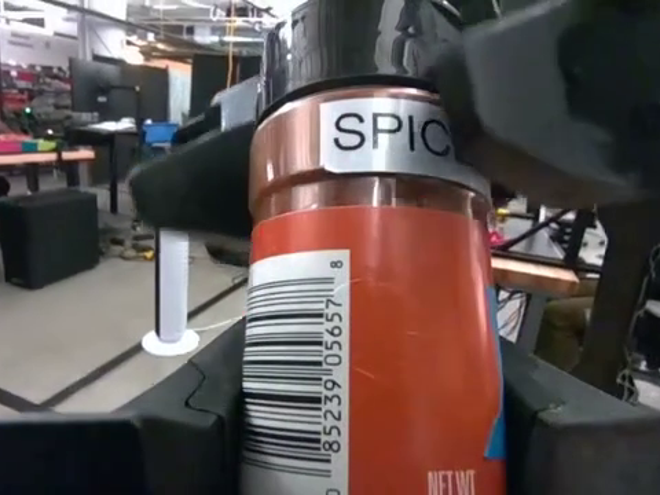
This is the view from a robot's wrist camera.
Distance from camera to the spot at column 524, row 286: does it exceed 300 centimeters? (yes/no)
no

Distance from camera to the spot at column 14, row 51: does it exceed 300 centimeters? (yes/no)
yes

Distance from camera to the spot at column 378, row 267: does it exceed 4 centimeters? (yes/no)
yes

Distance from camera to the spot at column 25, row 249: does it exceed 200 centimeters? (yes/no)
yes

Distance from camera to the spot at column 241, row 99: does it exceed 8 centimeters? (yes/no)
yes

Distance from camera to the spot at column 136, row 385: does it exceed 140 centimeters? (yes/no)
yes

